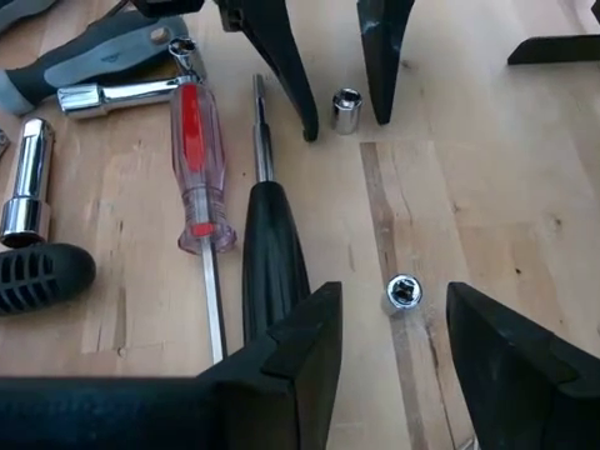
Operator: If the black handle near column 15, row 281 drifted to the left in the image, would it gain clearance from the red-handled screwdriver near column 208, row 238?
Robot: yes
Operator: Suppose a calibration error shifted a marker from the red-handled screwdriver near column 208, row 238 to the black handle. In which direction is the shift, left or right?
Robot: left
